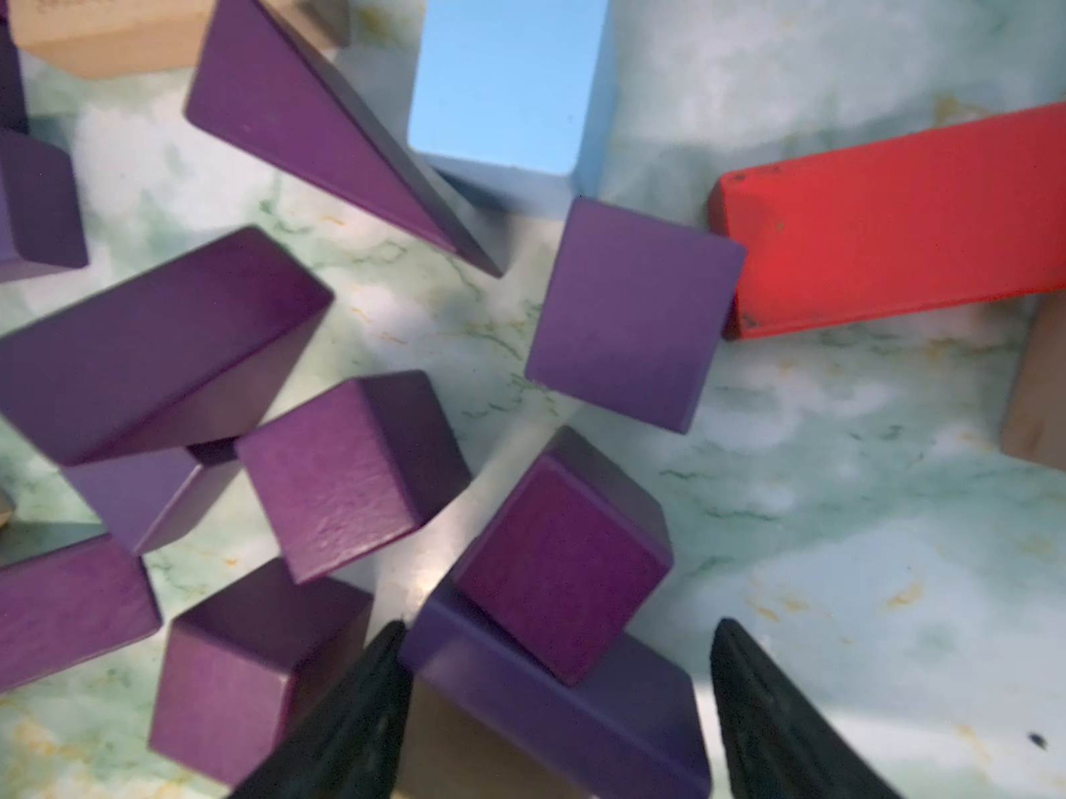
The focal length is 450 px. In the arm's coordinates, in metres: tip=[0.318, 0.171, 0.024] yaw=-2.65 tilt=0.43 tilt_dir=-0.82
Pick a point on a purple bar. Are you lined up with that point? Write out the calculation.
Purple bar: pixel (576, 713)
Going straight down, the gripper lands at: (552, 644)
Error right in the image: about 0.006 m
Error up in the image: about -0.004 m
Image right, in the arm's axes = (cos(yaw), sin(yaw)) = (cos(-2.65), sin(-2.65)) = (-0.882, -0.472)
Image up, in the arm's axes = (-sin(yaw), cos(yaw)) = (0.472, -0.882)
Move = error right * image right + error up * image up = 0.006 * (-0.882, -0.472) + (-0.004) * (0.472, -0.882) = (-0.007, 0.001) m
New position = tip + move = (0.318, 0.171) + (-0.007, 0.001) = (0.311, 0.172) m
Length of the move = sqrt((-0.007)^2 + 0.001^2) = 0.007 m
Lined up (within 0.02 m)? 0.007 < 0.02, so yes
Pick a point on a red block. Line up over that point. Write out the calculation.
Red block: pixel (909, 222)
Going straight down, the gripper lands at: (552, 644)
Error right in the image: about 0.067 m
Error up in the image: about 0.080 m
Image right, in the arm's axes = (cos(yaw), sin(yaw)) = (cos(-2.65), sin(-2.65)) = (-0.882, -0.472)
Image up, in the arm's axes = (-sin(yaw), cos(yaw)) = (0.472, -0.882)
Move = error right * image right + error up * image up = 0.067 * (-0.882, -0.472) + 0.080 * (0.472, -0.882) = (-0.021, -0.102) m
New position = tip + move = (0.318, 0.171) + (-0.021, -0.102) = (0.297, 0.069) m
Length of the move = sqrt((-0.021)^2 + (-0.102)^2) = 0.104 m
Lined up before moving (within 0.02 m)? 0.104 >= 0.02, so no
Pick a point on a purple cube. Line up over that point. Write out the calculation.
Purple cube: pixel (563, 566)
Going straight down, the gripper lands at: (552, 644)
Error right in the image: about 0.003 m
Error up in the image: about 0.021 m
Image right, in the arm's axes = (cos(yaw), sin(yaw)) = (cos(-2.65), sin(-2.65)) = (-0.882, -0.472)
Image up, in the arm's axes = (-sin(yaw), cos(yaw)) = (0.472, -0.882)
Move = error right * image right + error up * image up = 0.003 * (-0.882, -0.472) + 0.021 * (0.472, -0.882) = (0.007, -0.020) m
New position = tip + move = (0.318, 0.171) + (0.007, -0.020) = (0.325, 0.151) m
Length of the move = sqrt(0.007^2 + (-0.020)^2) = 0.021 m
Lined up before moving (within 0.02 m)? 0.021 >= 0.02, so no
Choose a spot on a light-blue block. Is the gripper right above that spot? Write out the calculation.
Light-blue block: pixel (508, 84)
Going straight down, the gripper lands at: (552, 644)
Error right in the image: about -0.007 m
Error up in the image: about 0.100 m
Image right, in the arm's axes = (cos(yaw), sin(yaw)) = (cos(-2.65), sin(-2.65)) = (-0.882, -0.472)
Image up, in the arm's axes = (-sin(yaw), cos(yaw)) = (0.472, -0.882)
Move = error right * image right + error up * image up = -0.007 * (-0.882, -0.472) + 0.100 * (0.472, -0.882) = (0.053, -0.085) m
New position = tip + move = (0.318, 0.171) + (0.053, -0.085) = (0.371, 0.086) m
Length of the move = sqrt(0.053^2 + (-0.085)^2) = 0.100 m
Lined up (within 0.02 m)? 0.100 >= 0.02, so no
